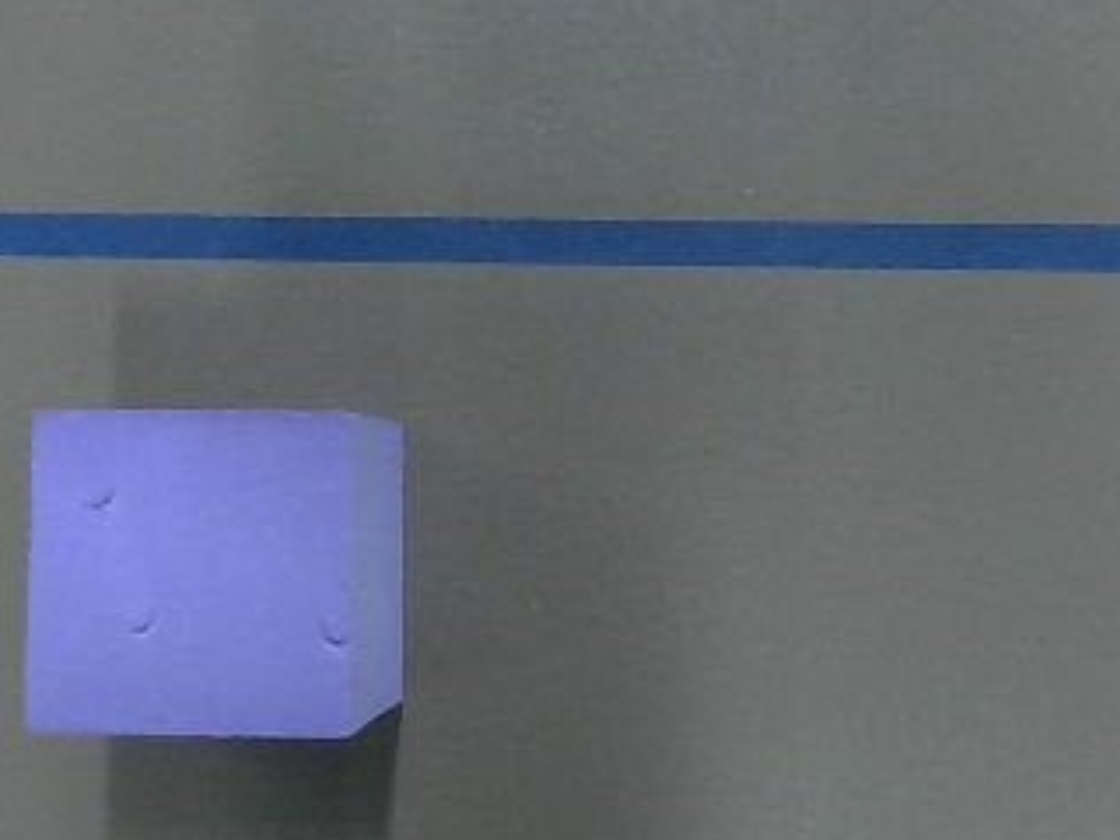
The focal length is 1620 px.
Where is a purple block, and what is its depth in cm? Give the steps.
Location: (211, 551)
Edges: (29, 574), (400, 574)
Apparent size = 400 − 29 = 371 px
Real size ≈ 7.4 cm
Depth = focal length × real size / apparent size = 1620 × 7.4 / 371 = 32.3 cm
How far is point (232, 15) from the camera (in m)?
0.366
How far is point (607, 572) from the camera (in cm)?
35.3
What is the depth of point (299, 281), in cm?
36.2
